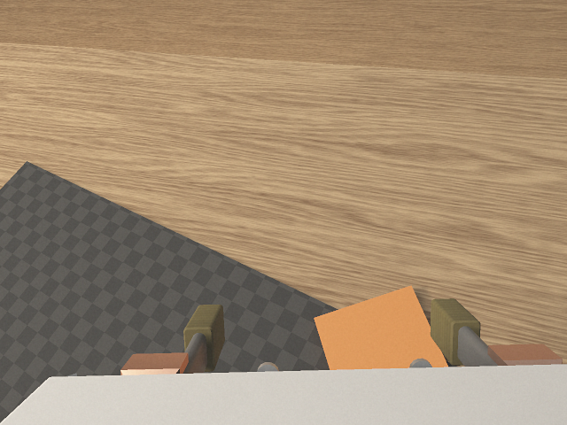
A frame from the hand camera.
> camera to the tile @ (378, 334) distance pls
Use a full sentence.
The distance between the lens and the tile @ (378, 334) is 0.264 m.
> What's the as-the-crow-flies distance from the spot at pixel (105, 176) to the tile @ (378, 334)? Use a full sentence.
The real-world distance between the spot at pixel (105, 176) and the tile @ (378, 334) is approximately 0.272 m.
> Farther one, the spot at pixel (105, 176) or the spot at pixel (326, 309)? Use a full sentence.
Of the spot at pixel (105, 176) and the spot at pixel (326, 309), the more remote from the camera is the spot at pixel (105, 176).
> Tell me the distance between the camera and the spot at pixel (172, 317). Use a full sentence.
The estimated depth of the spot at pixel (172, 317) from the camera is 0.305 m.
> In this picture, how far from the camera is the spot at pixel (364, 20)? Use a full sentence.
The distance from the camera to the spot at pixel (364, 20) is 1.503 m.
